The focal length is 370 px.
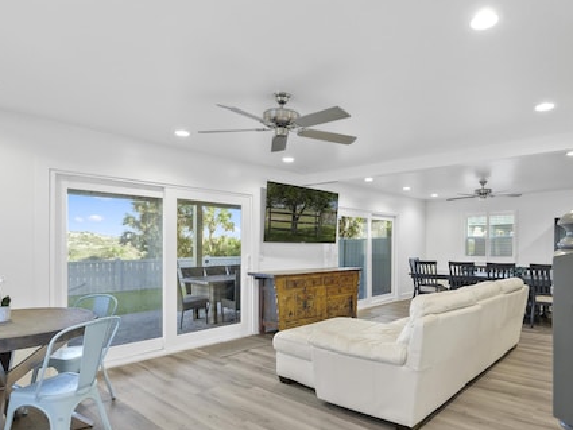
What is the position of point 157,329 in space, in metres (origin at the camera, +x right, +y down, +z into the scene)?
(-1.55, 1.43, 4.58)

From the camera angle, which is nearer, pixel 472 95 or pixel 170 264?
pixel 472 95

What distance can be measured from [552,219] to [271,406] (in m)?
7.65

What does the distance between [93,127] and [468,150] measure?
168 inches

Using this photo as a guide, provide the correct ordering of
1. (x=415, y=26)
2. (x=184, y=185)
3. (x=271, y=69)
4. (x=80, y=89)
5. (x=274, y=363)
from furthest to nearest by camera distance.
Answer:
(x=184, y=185), (x=274, y=363), (x=80, y=89), (x=271, y=69), (x=415, y=26)

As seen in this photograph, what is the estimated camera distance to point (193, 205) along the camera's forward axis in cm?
504

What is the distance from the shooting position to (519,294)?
3.85 m

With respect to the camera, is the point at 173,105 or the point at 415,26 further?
the point at 173,105

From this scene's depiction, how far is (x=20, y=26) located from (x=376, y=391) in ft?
10.5

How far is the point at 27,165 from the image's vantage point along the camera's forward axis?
3.84m

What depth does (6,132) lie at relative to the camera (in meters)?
3.77

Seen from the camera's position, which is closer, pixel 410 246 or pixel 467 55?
pixel 467 55

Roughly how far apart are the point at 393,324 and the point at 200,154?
3309 mm

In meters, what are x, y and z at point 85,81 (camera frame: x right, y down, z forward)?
(-1.49, -0.99, 3.11)

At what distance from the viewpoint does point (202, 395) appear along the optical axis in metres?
3.17

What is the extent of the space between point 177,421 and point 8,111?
3.19m

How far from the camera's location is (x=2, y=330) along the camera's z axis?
8.01ft

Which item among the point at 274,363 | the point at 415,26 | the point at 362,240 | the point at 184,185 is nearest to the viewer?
the point at 415,26

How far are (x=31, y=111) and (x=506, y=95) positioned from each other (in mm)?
4216

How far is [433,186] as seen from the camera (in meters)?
7.20

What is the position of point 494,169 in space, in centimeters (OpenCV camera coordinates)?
(321, -69, 538)

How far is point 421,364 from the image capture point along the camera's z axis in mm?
2284

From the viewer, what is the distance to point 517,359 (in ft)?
12.4
